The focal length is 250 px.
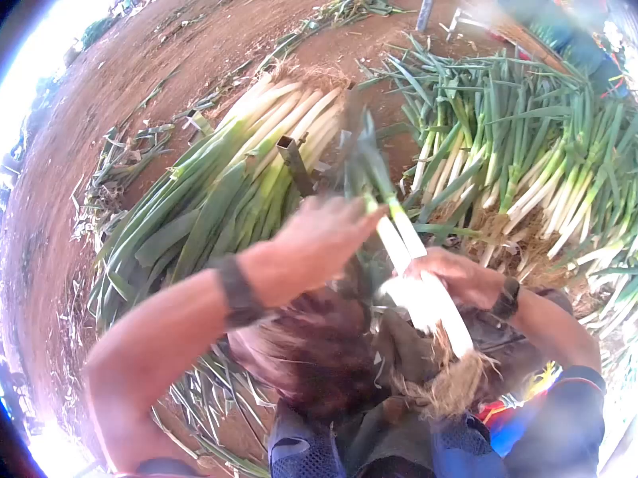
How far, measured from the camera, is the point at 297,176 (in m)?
0.545

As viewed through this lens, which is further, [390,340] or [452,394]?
[390,340]

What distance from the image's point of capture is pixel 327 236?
10.24 inches

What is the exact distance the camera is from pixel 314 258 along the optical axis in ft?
0.798

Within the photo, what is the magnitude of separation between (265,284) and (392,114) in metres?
0.934

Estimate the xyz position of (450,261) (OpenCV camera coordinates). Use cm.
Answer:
(17.2, 3.0, 28.9)

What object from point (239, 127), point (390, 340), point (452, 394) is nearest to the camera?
point (452, 394)

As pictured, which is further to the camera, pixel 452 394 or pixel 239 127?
pixel 239 127

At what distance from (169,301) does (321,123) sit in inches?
20.38

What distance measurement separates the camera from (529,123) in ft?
1.688

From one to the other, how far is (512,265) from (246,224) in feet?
2.578

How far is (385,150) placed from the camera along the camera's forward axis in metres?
0.888

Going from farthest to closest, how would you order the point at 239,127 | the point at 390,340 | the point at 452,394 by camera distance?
the point at 239,127
the point at 390,340
the point at 452,394

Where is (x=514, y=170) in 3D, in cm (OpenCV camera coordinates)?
(59.8, -22.1, 55.9)

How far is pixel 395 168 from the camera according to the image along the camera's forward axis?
862 mm

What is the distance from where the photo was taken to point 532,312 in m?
0.230

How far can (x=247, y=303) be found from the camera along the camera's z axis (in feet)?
0.651

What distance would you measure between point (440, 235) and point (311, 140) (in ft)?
1.627

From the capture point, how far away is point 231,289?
0.196 metres

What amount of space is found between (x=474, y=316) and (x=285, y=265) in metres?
0.276

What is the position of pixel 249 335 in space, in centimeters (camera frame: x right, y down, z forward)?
(-10.5, 14.2, 33.5)

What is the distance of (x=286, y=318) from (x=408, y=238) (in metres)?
0.226
